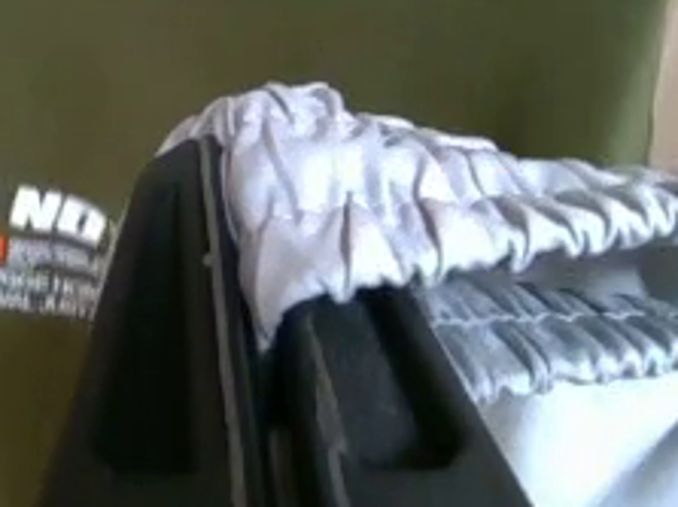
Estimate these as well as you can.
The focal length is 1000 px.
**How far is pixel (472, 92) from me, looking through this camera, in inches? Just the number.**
11.1

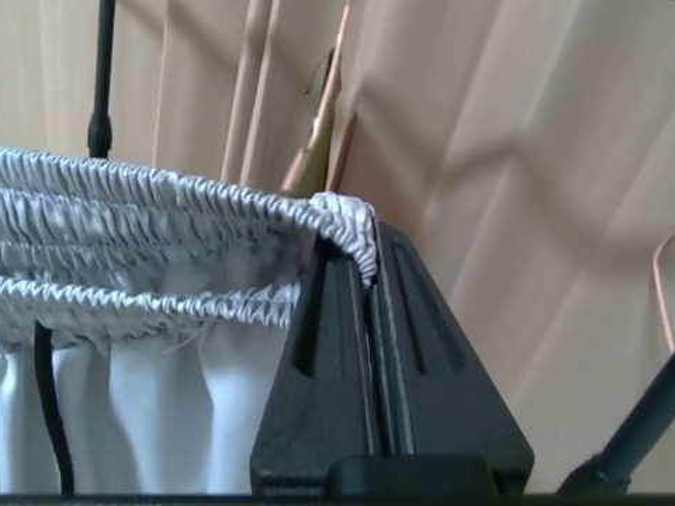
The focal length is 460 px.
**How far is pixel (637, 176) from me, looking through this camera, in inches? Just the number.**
15.8

